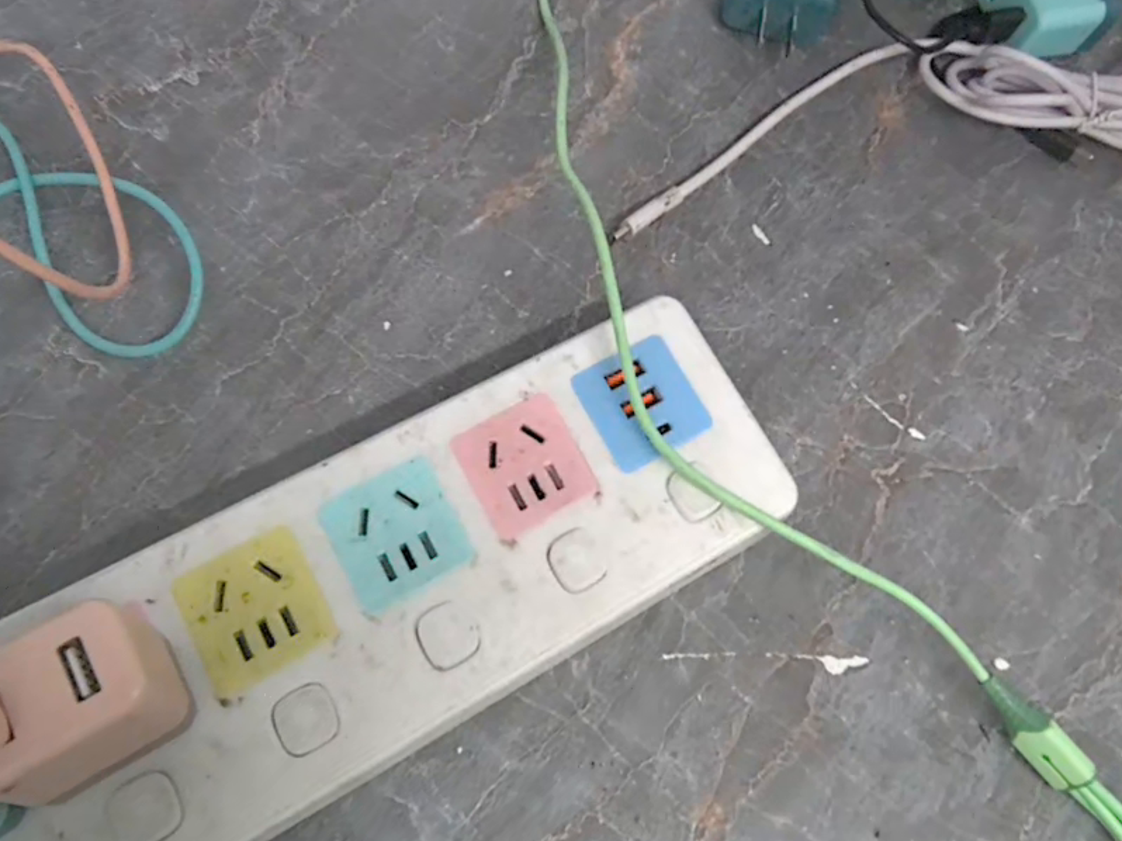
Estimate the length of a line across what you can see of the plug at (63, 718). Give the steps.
Physical size ≈ 3.5 cm
Endpoints: (19, 637), (96, 778)
Size in pixels = sqrt((96 - 19)^2 + (778 - 637)^2) = 161 px
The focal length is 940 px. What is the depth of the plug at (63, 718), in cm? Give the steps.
Depth = focal length * physical size / size in pixels = 940 * 3.5 / 161 = 20.4 cm
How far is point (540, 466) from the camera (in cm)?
27.9
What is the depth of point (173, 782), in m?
0.24
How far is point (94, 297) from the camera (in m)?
0.31
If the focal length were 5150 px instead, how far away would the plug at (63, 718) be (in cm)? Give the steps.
Depth = focal length * physical size / size in pixels = 5150 * 3.5 / 161 = 112.0 cm
